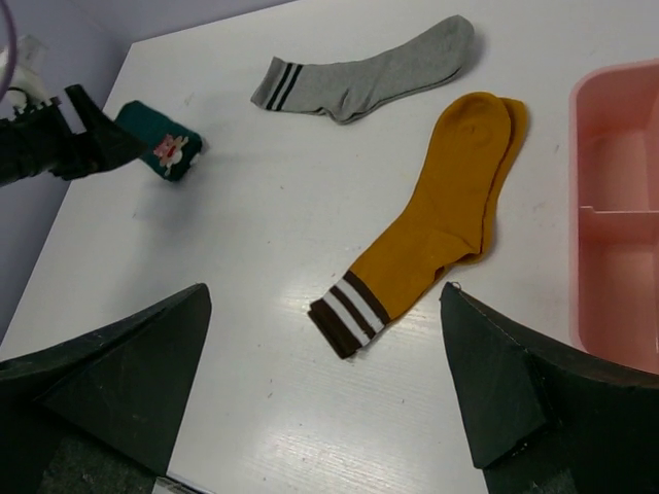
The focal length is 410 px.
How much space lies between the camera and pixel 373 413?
0.381 m

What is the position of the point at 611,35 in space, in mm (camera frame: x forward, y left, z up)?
(407, -278, 213)

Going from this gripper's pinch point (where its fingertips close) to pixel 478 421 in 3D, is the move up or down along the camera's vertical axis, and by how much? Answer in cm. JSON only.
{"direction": "down", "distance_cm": 2.9}

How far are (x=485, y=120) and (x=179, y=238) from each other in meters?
0.428

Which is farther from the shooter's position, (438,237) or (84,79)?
(84,79)

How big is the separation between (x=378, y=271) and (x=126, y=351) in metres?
0.340

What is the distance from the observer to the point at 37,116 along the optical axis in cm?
43.9

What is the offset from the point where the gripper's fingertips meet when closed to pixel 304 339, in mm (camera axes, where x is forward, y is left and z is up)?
(289, 31, -83)

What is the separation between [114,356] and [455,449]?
33.0 centimetres

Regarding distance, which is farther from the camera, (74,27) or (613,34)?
(74,27)

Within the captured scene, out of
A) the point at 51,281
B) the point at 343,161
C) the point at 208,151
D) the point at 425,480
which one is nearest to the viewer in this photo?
the point at 425,480

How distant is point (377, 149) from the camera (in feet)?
1.581

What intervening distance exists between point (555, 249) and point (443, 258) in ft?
0.324

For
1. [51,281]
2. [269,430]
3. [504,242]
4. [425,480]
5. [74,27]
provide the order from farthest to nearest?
[74,27], [51,281], [269,430], [504,242], [425,480]

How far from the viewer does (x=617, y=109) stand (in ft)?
1.117

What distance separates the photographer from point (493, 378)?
9.7 cm

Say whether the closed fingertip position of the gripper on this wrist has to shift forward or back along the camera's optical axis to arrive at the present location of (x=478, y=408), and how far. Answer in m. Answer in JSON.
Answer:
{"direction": "back", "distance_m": 0.041}

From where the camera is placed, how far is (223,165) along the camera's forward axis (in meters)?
0.589

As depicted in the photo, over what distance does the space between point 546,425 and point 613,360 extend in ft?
1.009

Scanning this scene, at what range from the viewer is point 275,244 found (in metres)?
0.500

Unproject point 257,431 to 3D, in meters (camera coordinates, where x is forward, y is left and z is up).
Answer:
(0.424, 0.084, -0.197)

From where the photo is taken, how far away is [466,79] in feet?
1.514

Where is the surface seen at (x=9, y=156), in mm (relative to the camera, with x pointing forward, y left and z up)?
(414, 339, 91)

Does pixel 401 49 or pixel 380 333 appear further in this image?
pixel 401 49

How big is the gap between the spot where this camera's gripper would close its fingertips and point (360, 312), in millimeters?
270

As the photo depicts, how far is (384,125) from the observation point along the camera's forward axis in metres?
0.489

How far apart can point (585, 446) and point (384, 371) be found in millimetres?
341
